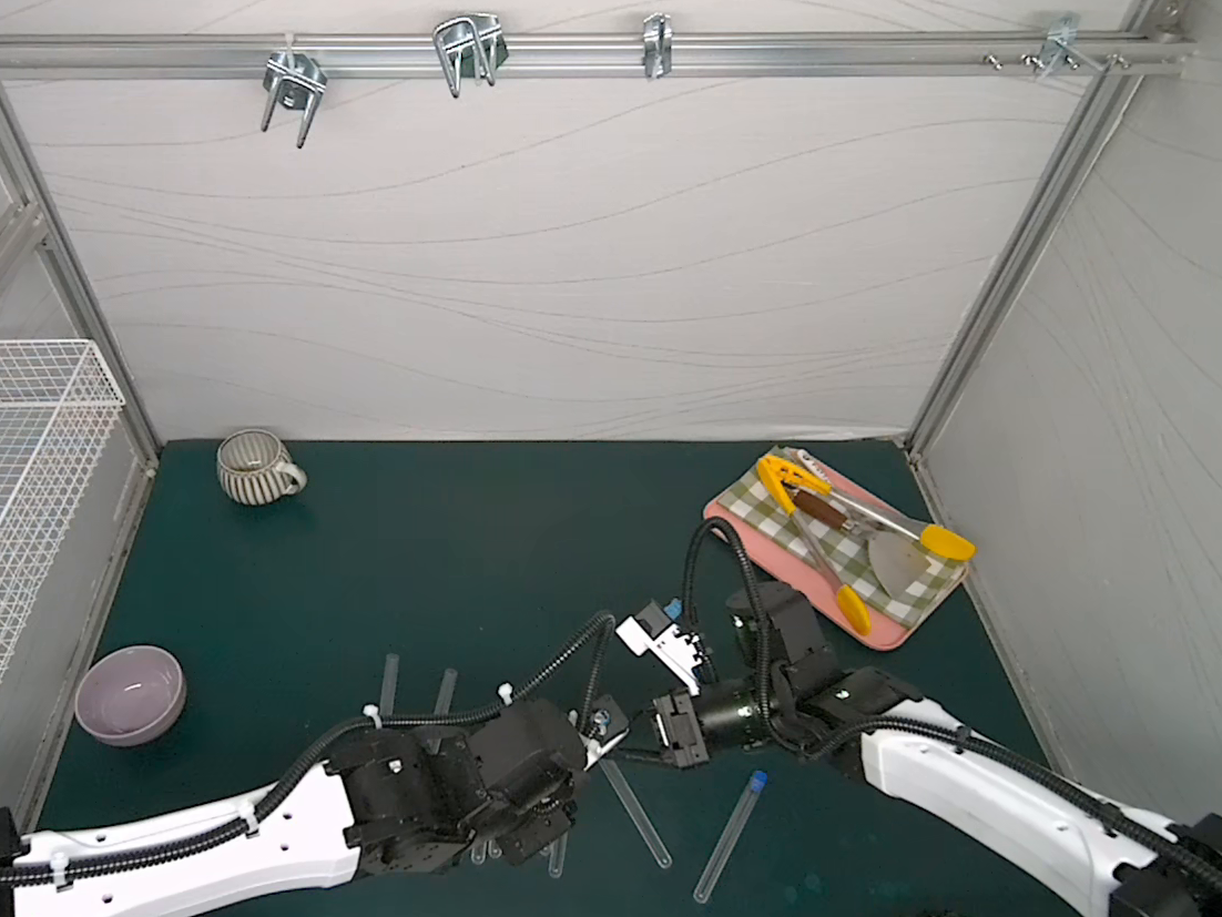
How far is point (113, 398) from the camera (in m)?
0.812
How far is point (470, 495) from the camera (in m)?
1.157
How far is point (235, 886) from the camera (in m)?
0.455
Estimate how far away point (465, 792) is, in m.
0.542
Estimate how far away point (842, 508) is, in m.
1.147
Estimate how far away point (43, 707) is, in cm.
98.3
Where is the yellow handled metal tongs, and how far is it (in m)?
(787, 480), 1.164 m
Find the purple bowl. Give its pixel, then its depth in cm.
(134, 695), 93.8 cm
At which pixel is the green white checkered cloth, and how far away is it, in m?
(877, 560), 1.076 m
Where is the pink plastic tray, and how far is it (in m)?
(862, 489), 1.172 m
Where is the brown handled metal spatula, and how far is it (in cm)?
(898, 562), 108.9 cm
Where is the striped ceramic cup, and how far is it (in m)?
(253, 462), 1.196 m
